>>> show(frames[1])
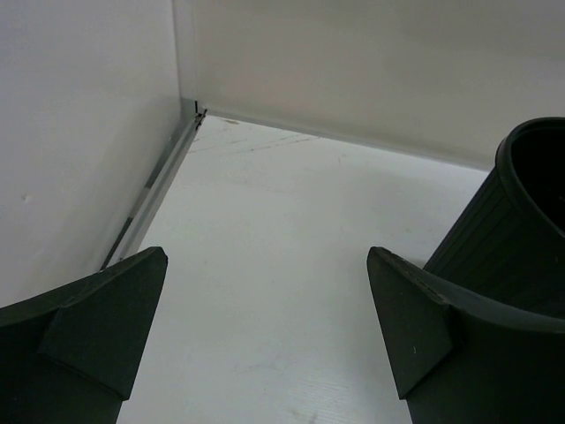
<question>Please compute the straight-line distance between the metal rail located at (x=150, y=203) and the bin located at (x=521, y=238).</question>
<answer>about 21.9 inches</answer>
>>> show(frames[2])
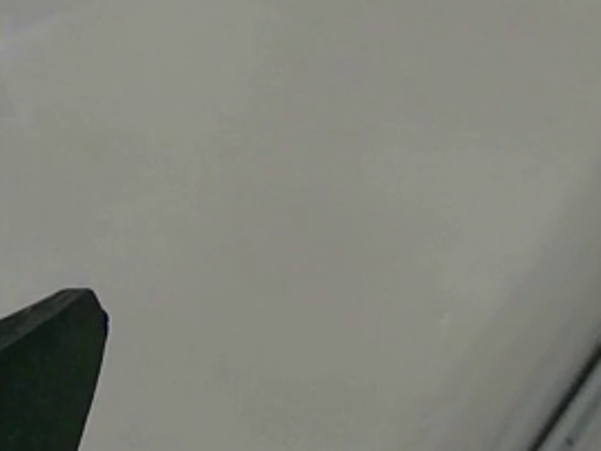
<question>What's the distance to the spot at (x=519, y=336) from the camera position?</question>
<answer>about 22.5 inches</answer>
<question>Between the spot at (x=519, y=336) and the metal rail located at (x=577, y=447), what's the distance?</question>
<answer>about 4.2 inches</answer>
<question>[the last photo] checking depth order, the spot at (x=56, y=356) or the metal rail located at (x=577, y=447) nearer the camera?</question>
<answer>the spot at (x=56, y=356)</answer>
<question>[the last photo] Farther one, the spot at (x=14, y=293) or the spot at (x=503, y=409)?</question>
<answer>the spot at (x=503, y=409)</answer>
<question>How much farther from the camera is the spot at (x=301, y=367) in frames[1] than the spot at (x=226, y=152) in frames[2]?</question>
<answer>4.5 inches</answer>
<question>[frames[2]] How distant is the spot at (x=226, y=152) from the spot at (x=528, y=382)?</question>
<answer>about 14.9 inches</answer>
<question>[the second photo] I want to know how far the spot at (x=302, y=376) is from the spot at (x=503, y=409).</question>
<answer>about 9.7 inches</answer>
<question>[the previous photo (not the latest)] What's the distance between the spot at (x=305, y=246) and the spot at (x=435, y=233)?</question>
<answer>about 9.3 inches</answer>
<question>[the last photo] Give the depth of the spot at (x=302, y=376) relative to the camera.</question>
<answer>about 15.7 inches</answer>
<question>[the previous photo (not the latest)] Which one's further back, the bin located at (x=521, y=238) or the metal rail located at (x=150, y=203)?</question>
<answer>the metal rail</answer>
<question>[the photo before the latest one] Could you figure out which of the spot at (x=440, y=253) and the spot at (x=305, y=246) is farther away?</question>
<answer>the spot at (x=305, y=246)</answer>
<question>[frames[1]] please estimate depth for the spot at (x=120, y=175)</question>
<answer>about 22.0 inches</answer>
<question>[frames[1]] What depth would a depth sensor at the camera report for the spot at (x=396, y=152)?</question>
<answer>about 28.7 inches</answer>
